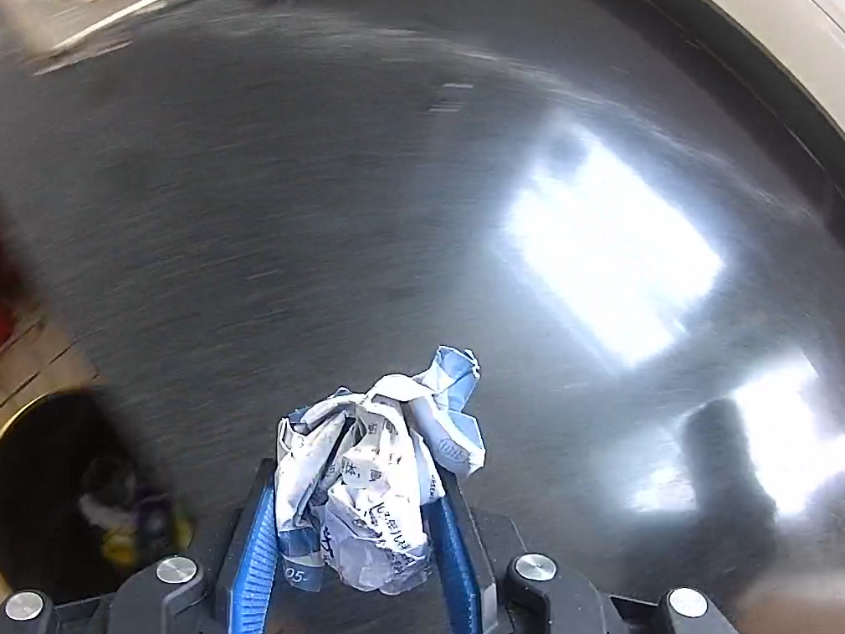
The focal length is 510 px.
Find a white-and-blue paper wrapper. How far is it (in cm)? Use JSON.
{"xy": [355, 480], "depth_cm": 9.8}
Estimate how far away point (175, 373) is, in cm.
17.4
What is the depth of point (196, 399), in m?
0.172
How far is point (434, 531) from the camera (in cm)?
9.8
